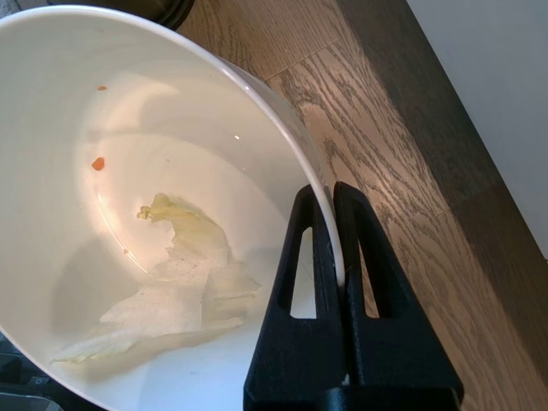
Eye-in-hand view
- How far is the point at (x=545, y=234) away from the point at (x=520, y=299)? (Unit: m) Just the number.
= 0.187
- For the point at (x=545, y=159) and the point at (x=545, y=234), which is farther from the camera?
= point at (x=545, y=234)
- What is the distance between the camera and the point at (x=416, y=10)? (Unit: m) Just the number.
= 0.466
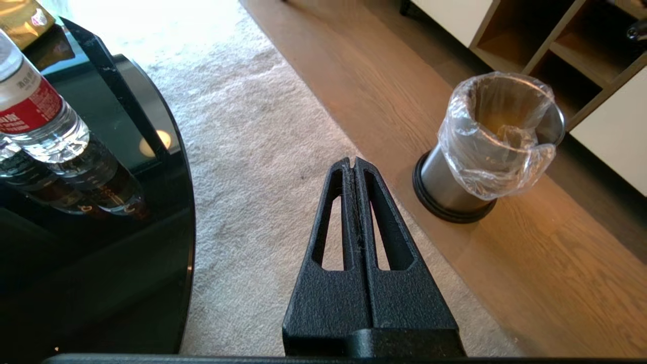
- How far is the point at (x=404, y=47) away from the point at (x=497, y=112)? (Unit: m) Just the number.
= 0.560
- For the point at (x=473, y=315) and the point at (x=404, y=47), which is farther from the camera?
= point at (x=404, y=47)
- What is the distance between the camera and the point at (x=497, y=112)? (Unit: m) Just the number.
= 0.711
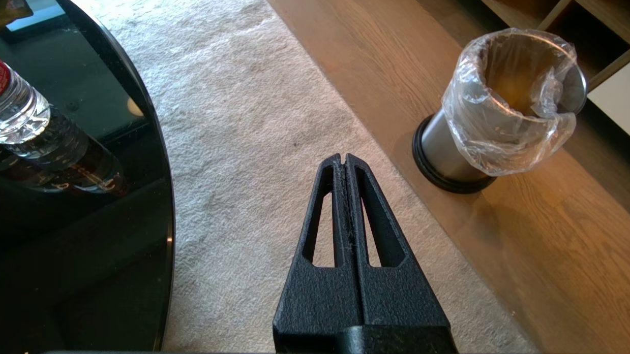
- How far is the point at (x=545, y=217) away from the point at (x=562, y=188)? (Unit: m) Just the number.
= 0.097
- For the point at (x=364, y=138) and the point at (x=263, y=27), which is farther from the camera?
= point at (x=263, y=27)
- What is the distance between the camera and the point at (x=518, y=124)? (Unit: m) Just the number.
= 0.535
